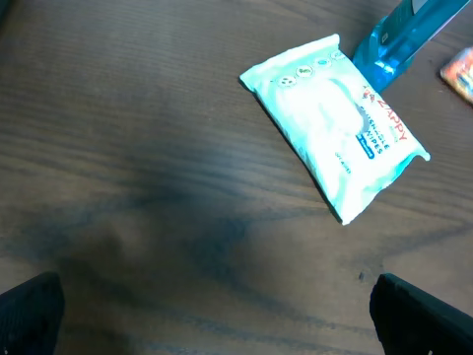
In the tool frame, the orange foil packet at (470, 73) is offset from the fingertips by 23cm right, 3cm up and 23cm forward.
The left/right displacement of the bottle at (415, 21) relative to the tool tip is 14cm right.
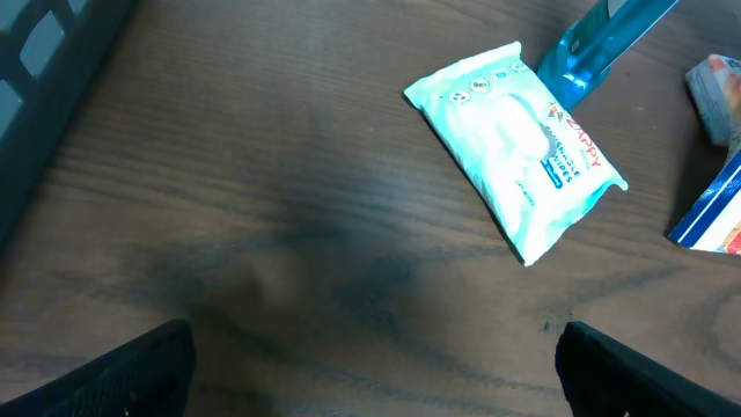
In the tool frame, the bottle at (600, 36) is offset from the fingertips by 14cm right, 7cm up and 18cm forward.
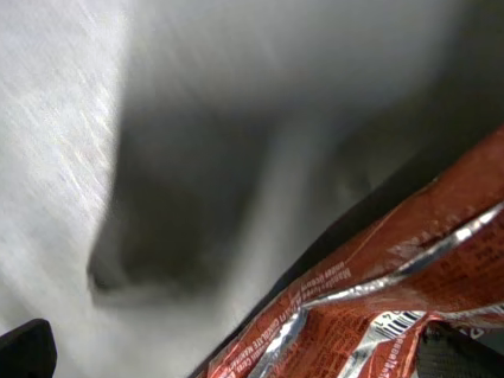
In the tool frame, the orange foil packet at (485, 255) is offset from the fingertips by 5cm right, 3cm up and 1cm back.
